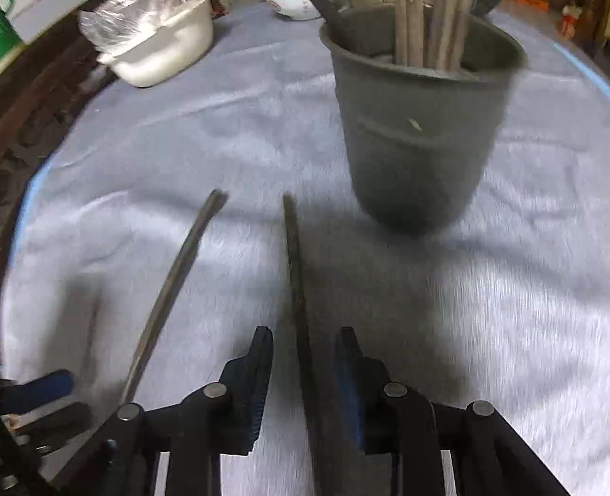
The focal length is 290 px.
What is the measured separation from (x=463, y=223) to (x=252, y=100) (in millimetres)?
208

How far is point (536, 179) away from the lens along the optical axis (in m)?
0.15

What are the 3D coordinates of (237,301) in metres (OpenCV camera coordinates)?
(-0.038, 0.030, 0.158)

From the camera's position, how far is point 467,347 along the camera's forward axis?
0.12 metres

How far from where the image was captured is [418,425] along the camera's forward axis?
62mm

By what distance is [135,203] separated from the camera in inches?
8.46

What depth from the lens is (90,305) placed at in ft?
0.60

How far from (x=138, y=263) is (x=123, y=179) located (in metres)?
0.11

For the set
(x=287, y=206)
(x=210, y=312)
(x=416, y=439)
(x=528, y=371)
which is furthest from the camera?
(x=287, y=206)

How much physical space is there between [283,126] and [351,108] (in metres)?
0.12

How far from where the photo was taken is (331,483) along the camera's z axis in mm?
106

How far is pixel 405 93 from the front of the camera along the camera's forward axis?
7.8 centimetres

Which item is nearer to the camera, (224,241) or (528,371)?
(528,371)

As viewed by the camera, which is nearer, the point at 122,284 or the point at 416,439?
the point at 416,439

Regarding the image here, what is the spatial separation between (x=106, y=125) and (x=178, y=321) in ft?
1.10

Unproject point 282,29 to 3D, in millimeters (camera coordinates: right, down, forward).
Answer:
(-30, -307, 325)

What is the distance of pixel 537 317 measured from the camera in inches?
4.58

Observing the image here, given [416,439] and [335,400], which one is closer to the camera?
[416,439]

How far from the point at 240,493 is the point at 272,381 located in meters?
0.07

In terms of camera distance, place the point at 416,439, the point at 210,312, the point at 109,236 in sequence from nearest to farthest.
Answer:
the point at 416,439 → the point at 210,312 → the point at 109,236

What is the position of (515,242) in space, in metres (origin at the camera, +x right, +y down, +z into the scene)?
(0.122, -0.004, 0.137)

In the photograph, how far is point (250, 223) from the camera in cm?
17.9

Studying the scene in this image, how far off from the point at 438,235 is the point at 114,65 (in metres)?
0.44
